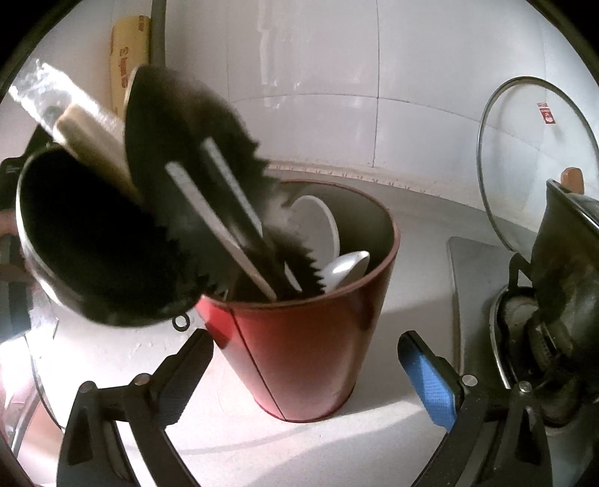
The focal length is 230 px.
Query: Camera distance of the spot at 274,405?
Result: Approximately 5.4 inches.
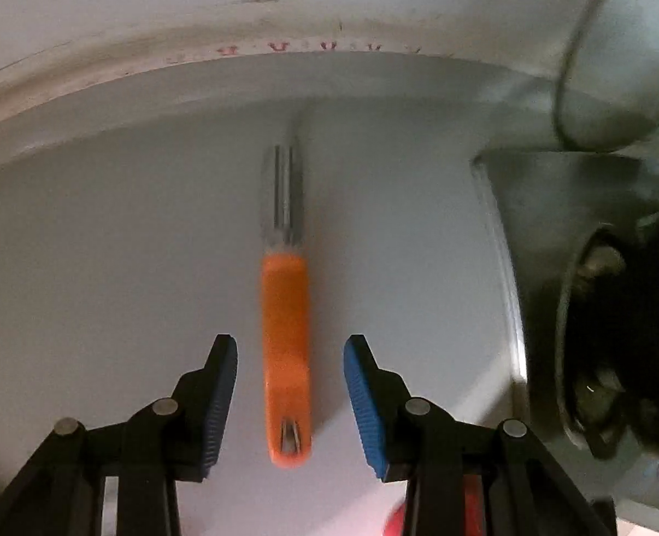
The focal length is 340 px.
Query: Camera distance of the spot at 218,481?
Result: Approximately 6.4 inches.
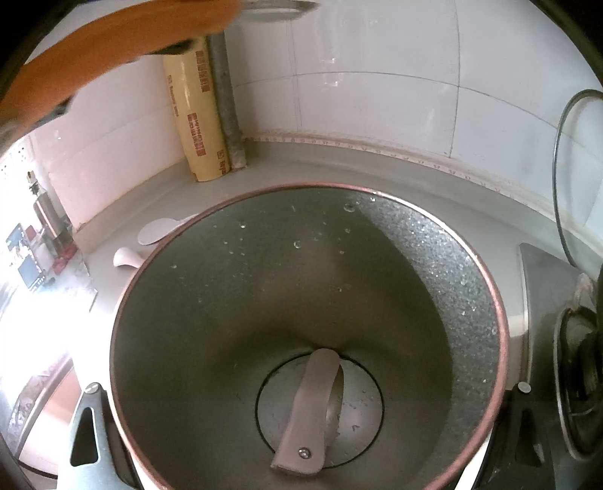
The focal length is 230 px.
Query: Camera distance of the spot at 179,120?
Result: Approximately 13.4 inches.
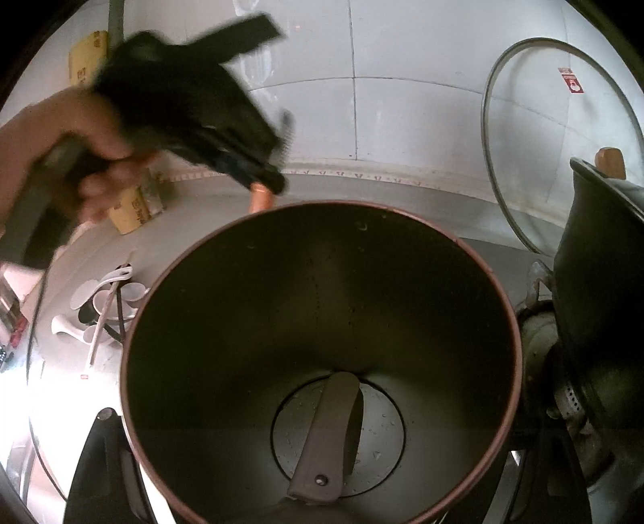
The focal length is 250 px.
Query: Camera distance of the spot at 427,111?
Result: Approximately 9.3 inches.
